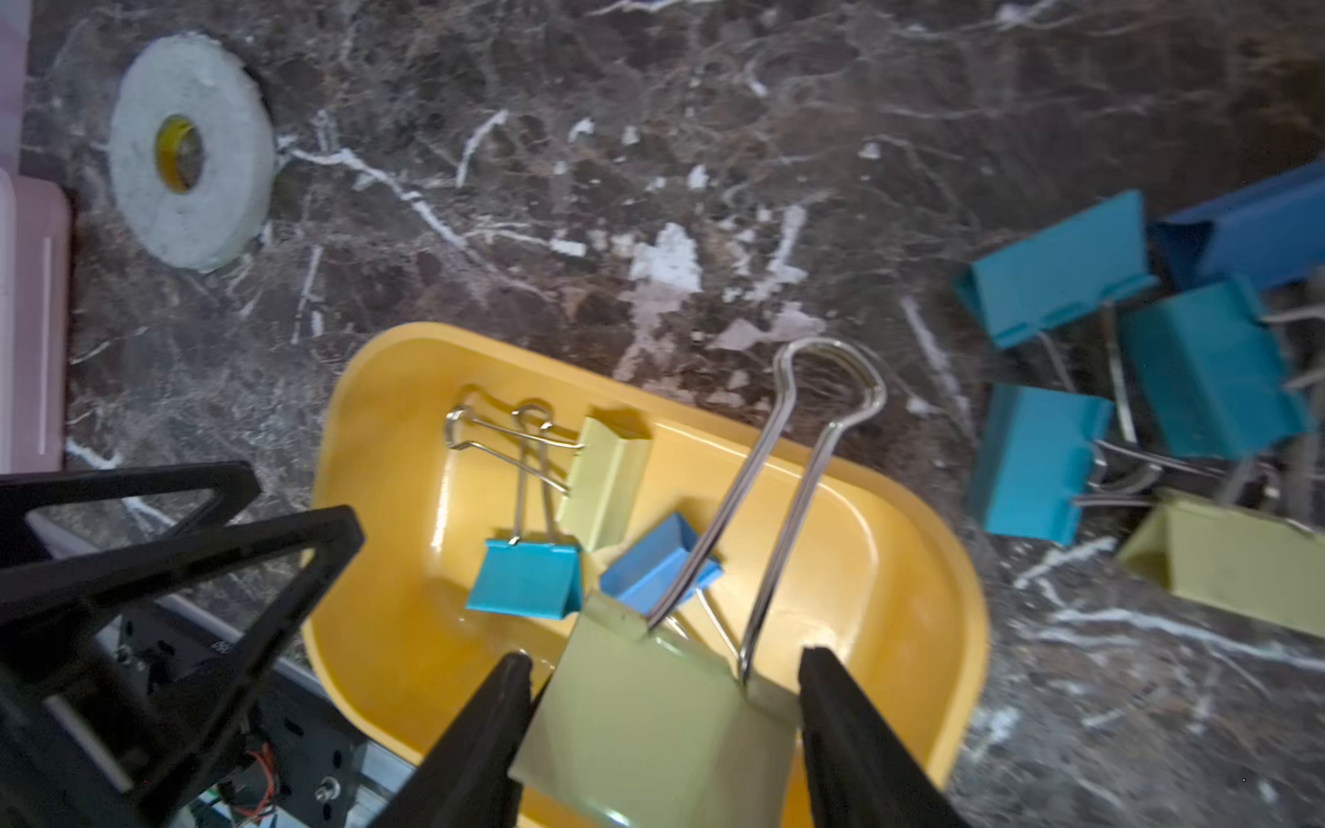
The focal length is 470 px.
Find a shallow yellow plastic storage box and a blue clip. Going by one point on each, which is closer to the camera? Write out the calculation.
Shallow yellow plastic storage box: at (880, 596), depth ≈ 19.4 cm
Blue clip: at (1046, 280), depth ≈ 16.0 cm
Comparison: 16.0 < 19.4
Closer to the camera: blue clip
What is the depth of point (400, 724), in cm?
19.7
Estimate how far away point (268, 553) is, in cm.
13.1
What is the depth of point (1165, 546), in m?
0.162
